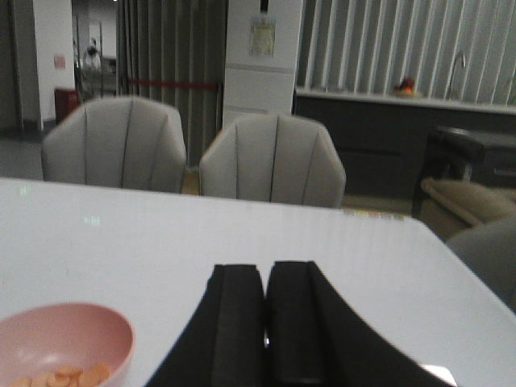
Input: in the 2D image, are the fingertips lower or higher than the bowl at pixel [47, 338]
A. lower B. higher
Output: B
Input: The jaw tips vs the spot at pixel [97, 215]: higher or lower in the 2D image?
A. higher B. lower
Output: B
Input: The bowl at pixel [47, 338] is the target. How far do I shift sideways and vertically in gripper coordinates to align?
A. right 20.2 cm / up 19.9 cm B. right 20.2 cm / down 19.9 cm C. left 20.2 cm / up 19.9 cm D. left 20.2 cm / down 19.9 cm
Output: D
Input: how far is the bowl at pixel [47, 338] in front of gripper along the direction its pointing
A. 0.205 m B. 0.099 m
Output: A
